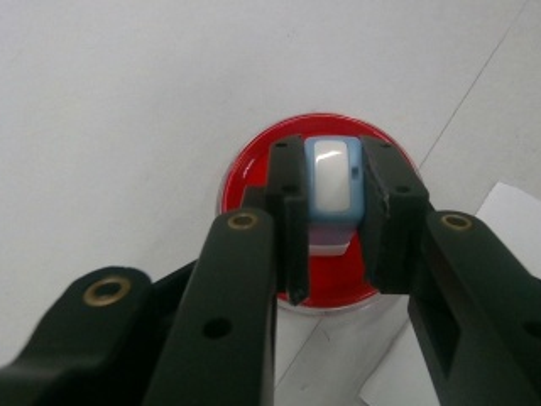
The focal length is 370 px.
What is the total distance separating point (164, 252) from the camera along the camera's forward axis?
15.1 cm

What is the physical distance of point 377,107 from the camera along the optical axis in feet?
0.53

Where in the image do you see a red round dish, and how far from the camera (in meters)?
(247, 175), 0.142 meters

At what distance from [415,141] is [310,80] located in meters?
0.06

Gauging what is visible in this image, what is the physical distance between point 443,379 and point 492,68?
5.88 inches

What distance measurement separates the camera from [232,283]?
0.207 feet

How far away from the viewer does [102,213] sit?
160 mm

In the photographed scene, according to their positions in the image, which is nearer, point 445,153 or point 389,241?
point 389,241

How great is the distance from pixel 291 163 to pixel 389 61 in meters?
0.10

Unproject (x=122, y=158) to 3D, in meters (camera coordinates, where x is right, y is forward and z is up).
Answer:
(-0.064, 0.167, 0.020)

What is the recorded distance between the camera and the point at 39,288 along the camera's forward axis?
0.15 m

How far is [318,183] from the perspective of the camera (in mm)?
103

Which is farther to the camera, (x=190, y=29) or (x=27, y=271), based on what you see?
(x=190, y=29)

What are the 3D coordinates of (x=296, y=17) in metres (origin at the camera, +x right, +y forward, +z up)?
(0.013, 0.180, 0.092)

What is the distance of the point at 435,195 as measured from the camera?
0.14m

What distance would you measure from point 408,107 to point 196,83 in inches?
3.84

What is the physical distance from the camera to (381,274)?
0.295 ft

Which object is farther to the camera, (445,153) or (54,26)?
(54,26)
